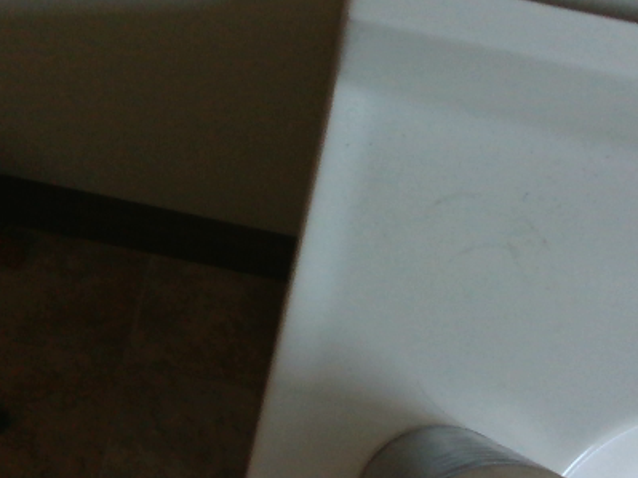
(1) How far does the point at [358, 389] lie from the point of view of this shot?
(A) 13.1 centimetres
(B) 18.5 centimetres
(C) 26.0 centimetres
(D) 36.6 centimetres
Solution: (D) 36.6 centimetres
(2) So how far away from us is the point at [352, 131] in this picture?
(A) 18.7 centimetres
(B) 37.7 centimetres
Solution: (B) 37.7 centimetres
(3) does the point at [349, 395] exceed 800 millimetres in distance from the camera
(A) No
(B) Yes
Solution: (A) No
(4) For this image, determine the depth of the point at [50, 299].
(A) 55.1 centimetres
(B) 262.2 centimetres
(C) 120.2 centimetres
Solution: (C) 120.2 centimetres
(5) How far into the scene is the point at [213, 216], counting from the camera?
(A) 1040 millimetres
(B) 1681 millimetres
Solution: (A) 1040 millimetres
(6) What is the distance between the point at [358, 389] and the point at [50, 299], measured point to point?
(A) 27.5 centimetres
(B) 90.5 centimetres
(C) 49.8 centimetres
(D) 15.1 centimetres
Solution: (B) 90.5 centimetres
